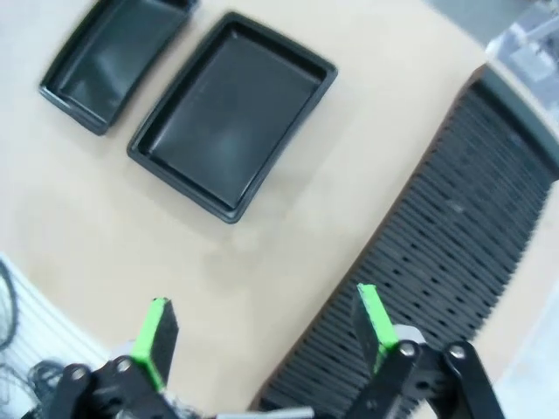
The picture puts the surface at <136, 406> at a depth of 6.9 centimeters.
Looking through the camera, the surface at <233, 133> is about 32.0 centimeters away.
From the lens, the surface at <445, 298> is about 30.9 centimeters away.
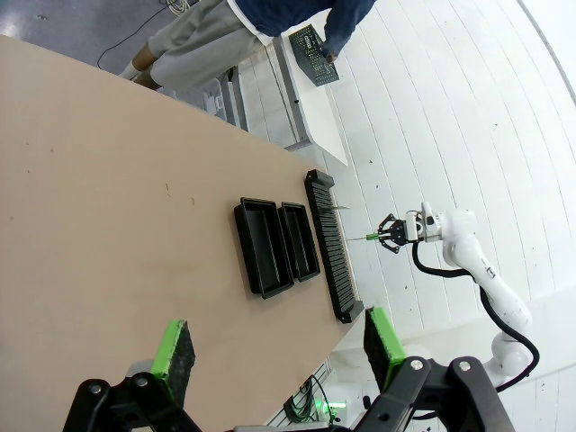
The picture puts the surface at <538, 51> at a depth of 155.9 centimeters.
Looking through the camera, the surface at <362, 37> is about 213.6 centimeters away.
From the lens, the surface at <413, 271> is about 194.2 centimeters away.
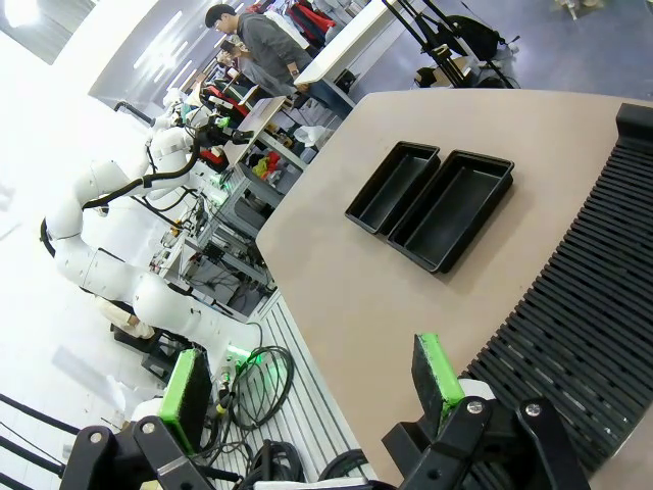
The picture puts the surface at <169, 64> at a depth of 524.9 centimeters.
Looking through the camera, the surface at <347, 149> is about 99.2 centimeters away.
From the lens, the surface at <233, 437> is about 90.9 centimeters away.
